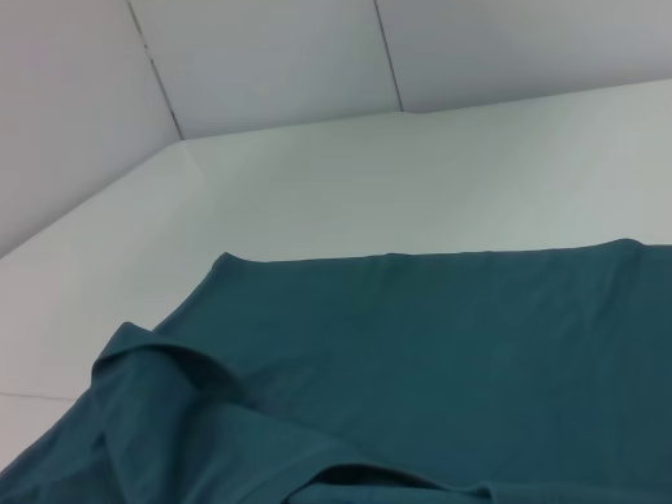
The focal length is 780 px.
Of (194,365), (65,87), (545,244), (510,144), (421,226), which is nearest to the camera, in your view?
(194,365)

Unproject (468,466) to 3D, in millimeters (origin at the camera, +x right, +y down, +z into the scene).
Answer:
(71, 115, 420)

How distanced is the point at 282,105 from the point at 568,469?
81.3cm

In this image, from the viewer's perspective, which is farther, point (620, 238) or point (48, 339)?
point (48, 339)

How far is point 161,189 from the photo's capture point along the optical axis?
105.0cm

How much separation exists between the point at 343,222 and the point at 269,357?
0.22 metres

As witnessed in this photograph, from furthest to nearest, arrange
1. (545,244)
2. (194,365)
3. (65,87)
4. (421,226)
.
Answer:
(65,87)
(421,226)
(545,244)
(194,365)

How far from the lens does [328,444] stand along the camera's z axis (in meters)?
0.47

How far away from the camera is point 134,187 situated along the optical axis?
3.588 feet

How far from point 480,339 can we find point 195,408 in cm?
19.1

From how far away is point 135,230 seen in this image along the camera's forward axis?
36.75 inches

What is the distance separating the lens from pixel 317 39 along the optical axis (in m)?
1.03

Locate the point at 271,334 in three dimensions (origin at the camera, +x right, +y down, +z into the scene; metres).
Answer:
(-0.051, 0.064, 0.615)

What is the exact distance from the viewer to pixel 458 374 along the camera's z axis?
1.622ft

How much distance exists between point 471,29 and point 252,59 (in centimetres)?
32.3

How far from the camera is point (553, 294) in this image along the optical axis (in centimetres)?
54.2

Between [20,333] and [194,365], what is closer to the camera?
[194,365]

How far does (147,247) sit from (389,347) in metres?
0.41

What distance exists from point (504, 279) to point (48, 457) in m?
0.35

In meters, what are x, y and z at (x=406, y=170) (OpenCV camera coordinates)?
(0.075, -0.087, 0.843)

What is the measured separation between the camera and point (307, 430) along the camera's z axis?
49.4 centimetres

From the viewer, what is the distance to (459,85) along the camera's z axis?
0.97 meters

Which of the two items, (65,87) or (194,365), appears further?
(65,87)
